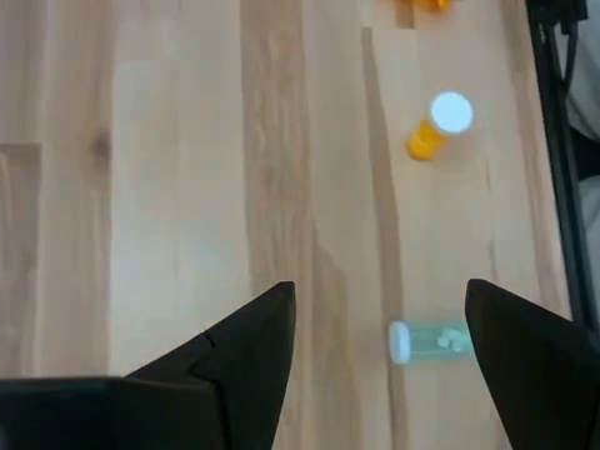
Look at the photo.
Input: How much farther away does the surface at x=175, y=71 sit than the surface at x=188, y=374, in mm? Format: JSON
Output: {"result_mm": 241}
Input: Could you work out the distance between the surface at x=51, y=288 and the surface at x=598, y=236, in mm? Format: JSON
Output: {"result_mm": 578}
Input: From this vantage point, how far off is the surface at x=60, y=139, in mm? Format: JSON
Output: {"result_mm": 292}
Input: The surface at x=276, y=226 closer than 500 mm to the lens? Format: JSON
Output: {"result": true}
